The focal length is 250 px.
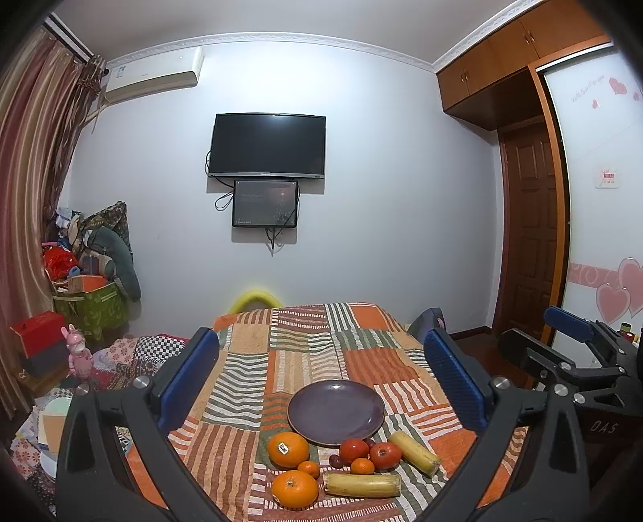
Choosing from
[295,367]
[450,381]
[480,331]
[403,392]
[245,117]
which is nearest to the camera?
[450,381]

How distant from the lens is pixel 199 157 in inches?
54.23

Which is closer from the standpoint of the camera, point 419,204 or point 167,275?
point 167,275

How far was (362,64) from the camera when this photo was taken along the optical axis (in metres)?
1.507

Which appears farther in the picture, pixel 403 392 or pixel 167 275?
pixel 167 275

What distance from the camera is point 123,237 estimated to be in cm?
127.2

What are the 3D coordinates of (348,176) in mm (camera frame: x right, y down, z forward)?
(174, -560, 1593)

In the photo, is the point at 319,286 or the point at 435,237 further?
the point at 435,237

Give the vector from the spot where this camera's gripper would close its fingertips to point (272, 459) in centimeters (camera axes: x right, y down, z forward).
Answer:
(-7.9, 28.4, 15.9)

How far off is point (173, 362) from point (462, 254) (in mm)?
2177

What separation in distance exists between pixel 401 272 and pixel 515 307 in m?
1.202

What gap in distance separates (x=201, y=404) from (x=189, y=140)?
1.583 m

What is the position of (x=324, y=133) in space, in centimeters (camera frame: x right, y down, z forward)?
(0.9, -81.8, 145.6)

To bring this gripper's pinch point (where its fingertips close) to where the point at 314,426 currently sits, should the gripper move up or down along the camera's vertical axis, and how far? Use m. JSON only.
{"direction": "down", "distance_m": 0.284}

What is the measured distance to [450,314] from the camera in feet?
6.272

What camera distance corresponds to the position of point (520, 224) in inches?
64.83

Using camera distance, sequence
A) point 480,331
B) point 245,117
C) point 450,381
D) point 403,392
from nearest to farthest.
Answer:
point 450,381 < point 403,392 < point 245,117 < point 480,331

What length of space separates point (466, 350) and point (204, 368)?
2.248 m

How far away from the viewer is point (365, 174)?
1614 millimetres

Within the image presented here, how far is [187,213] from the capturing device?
140.7 centimetres

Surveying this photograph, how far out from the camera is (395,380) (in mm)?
536

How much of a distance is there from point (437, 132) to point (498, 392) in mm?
2164

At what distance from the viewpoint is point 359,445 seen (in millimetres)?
308

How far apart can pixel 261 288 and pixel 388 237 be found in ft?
3.070

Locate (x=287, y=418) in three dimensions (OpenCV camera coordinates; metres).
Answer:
(-0.070, 0.315, 0.411)

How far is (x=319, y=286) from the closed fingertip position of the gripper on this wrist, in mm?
1515

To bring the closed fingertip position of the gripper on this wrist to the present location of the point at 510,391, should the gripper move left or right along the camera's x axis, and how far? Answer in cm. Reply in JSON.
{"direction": "right", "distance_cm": 6.7}
